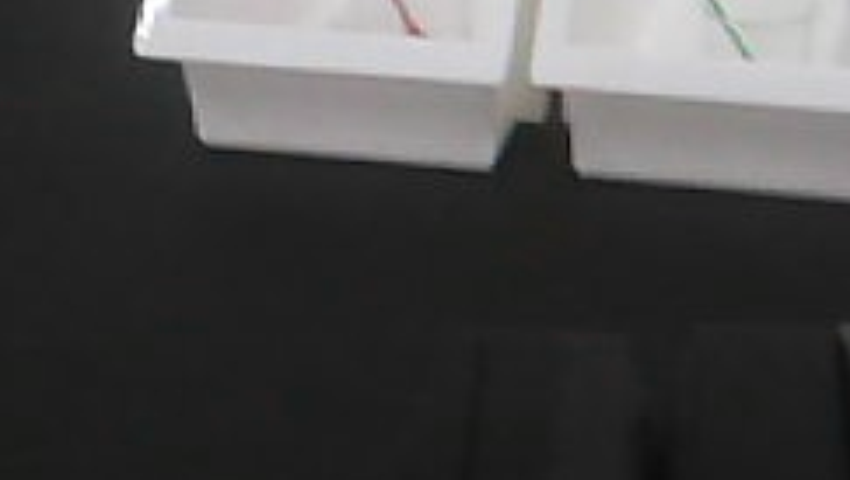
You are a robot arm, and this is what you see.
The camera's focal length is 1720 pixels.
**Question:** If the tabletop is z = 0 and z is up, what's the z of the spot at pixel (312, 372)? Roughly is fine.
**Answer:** 0 centimetres

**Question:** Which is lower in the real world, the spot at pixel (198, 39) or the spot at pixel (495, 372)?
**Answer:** the spot at pixel (198, 39)

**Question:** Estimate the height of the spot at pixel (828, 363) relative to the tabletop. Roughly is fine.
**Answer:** 28 centimetres

